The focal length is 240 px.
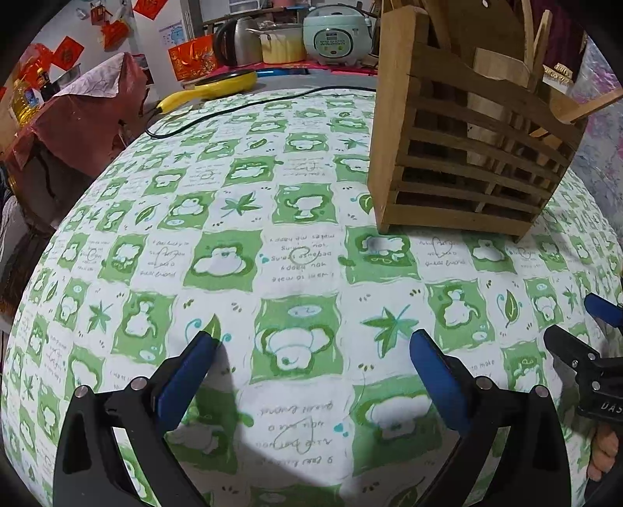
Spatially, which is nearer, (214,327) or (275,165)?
(214,327)

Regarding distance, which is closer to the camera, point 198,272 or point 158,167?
point 198,272

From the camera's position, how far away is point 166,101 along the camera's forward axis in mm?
299

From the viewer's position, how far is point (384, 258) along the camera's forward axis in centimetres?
14.0

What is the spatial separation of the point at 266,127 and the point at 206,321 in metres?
0.231

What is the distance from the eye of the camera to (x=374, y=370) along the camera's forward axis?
0.103 metres

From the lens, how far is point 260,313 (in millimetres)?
120

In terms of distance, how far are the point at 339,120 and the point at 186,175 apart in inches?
7.53

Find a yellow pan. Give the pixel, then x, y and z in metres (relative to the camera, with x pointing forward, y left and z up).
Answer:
(218, 88), at (0.376, 0.200, 0.375)

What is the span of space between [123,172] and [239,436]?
1.046 feet

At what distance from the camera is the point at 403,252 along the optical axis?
14.3 centimetres

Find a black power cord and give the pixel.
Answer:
(261, 102)

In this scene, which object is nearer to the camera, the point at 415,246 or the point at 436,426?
the point at 436,426

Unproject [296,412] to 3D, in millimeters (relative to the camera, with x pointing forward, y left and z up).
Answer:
(92, 7, -65)

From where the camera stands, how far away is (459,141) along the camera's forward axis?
9.5 cm

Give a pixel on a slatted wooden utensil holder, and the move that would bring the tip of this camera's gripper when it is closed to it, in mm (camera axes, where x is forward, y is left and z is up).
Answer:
(463,156), offset (-23, -86, 97)

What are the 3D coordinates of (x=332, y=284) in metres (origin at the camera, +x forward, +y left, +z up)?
(0.130, -0.011, -0.010)

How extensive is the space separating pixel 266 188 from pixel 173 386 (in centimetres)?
15.0

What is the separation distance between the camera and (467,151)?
0.341ft

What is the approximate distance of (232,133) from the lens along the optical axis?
244 mm

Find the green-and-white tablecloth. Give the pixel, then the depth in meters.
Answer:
(233, 218), 0.158 meters
